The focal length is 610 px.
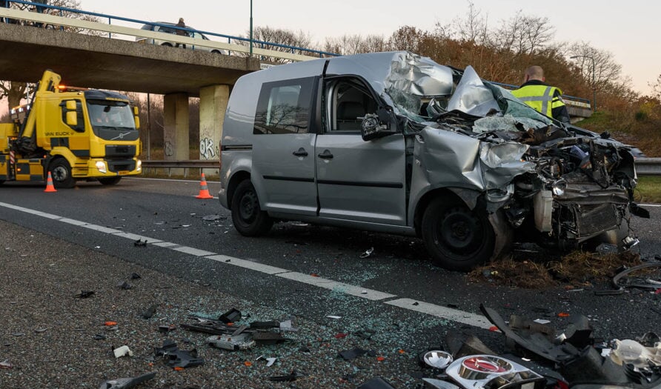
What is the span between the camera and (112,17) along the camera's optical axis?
23.8m

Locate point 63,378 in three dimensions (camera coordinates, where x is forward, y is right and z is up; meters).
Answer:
(3.00, -1.38, -0.95)

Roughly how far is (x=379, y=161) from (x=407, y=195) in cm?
47

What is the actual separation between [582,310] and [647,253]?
2.46m

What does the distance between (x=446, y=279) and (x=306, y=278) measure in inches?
47.1

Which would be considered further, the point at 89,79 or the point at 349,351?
the point at 89,79

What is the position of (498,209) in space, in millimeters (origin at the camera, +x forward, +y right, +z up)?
(5220, 1387, -125)

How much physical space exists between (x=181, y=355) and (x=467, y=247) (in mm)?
2970

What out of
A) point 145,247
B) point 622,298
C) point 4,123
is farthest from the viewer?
point 4,123

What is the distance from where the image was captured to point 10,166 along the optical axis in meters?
17.6

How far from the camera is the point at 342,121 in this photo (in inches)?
255

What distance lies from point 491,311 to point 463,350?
682 millimetres

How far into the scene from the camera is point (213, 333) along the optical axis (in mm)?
3790

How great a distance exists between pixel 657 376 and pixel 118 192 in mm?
14539

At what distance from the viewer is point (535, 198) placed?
5.09 metres

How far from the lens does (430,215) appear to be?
569cm

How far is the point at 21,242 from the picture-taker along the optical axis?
23.7 feet

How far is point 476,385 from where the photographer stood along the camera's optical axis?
2.90 metres

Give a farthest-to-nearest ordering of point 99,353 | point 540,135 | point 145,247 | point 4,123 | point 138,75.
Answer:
point 138,75 → point 4,123 → point 145,247 → point 540,135 → point 99,353

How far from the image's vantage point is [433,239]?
5674 mm

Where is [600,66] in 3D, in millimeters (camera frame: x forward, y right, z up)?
(48164, 20263, 9684)

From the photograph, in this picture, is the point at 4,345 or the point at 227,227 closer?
the point at 4,345

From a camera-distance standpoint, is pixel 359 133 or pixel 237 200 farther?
pixel 237 200
